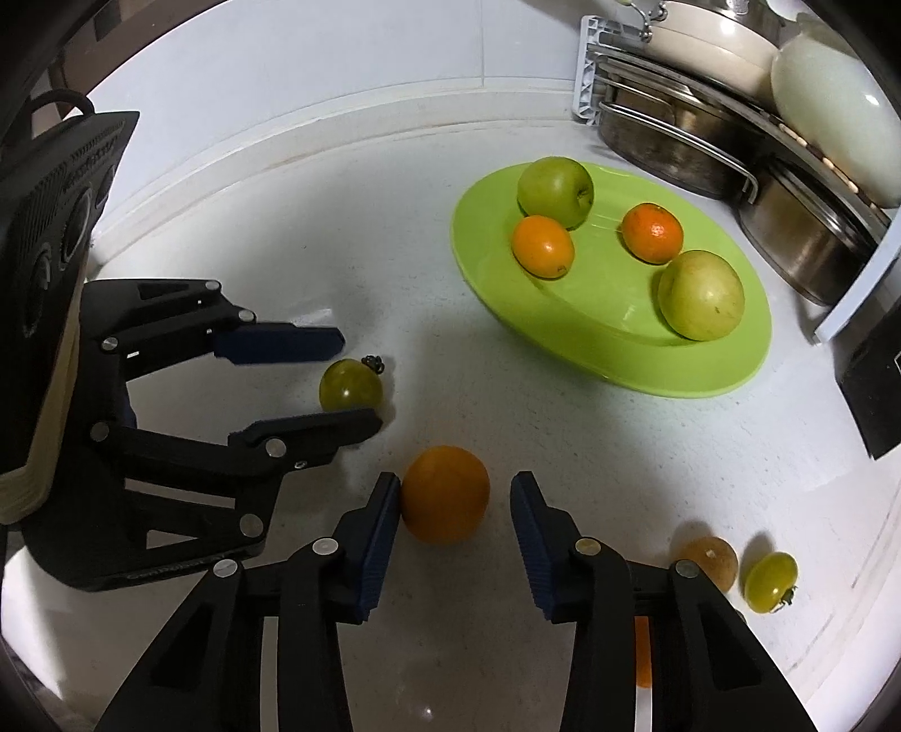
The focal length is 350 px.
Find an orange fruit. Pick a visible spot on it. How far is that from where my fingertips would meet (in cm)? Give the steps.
Where the fingertips would meet: pixel (458, 483), depth ≈ 12.9 cm
Orange fruit: pixel (445, 486), depth ≈ 10.7 cm
Forward = object depth - fingertip depth = 10.7 - 12.9 = -2.2 cm
Right of the fingertips ≈ -0.4 cm
Down from the fingertips ≈ -0.5 cm
Distance = √(forward² + right² + down²) = √((-2.2)² + (-0.4)² + (-0.5)²) = 2.3 cm
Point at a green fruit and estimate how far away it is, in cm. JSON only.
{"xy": [555, 189], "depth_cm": 17.8}
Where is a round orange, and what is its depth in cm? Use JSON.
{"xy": [652, 232], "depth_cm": 17.2}
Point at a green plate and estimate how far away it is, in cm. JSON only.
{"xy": [598, 316], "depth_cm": 17.2}
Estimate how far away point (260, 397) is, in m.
0.161
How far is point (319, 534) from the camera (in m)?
0.128
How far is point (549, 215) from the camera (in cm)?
19.0
